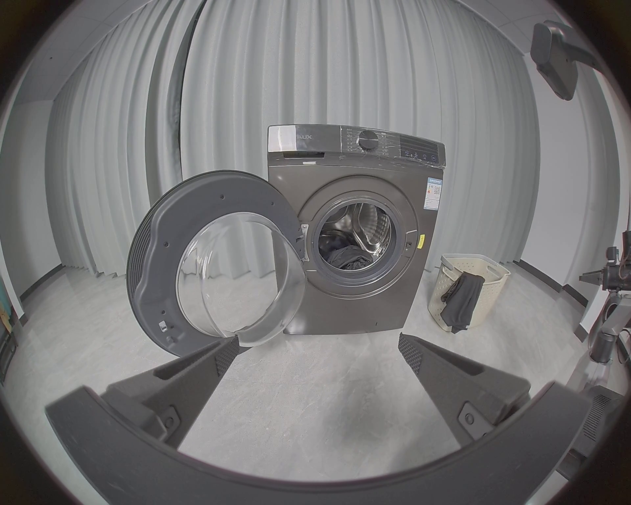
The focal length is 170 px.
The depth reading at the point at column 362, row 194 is 20.3 inches.
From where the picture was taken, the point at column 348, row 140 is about 17.2 inches away.
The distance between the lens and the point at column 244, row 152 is 34.9 inches.
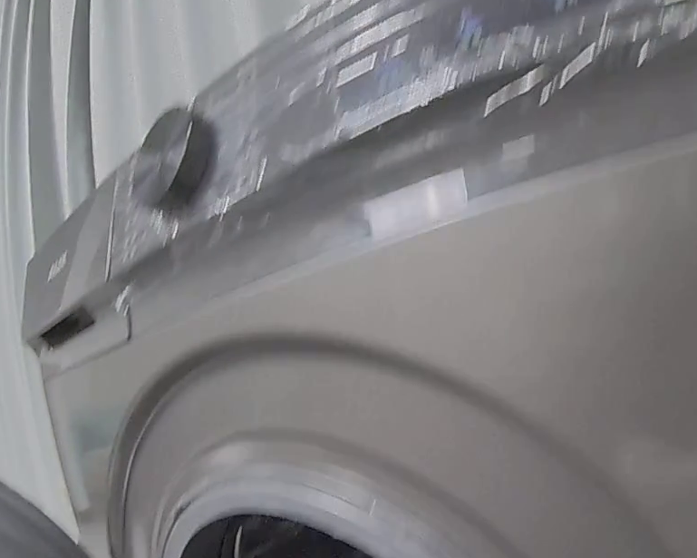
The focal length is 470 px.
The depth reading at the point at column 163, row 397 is 11.2 inches.
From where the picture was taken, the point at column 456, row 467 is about 6.8 inches away.
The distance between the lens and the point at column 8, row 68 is 57.8 inches.
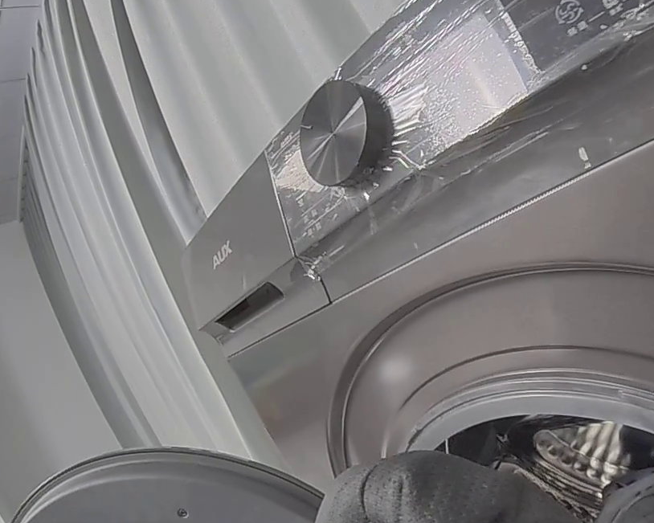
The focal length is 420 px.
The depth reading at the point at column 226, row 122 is 45.9 inches.
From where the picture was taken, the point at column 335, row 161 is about 9.0 inches away.
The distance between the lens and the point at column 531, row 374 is 8.2 inches.
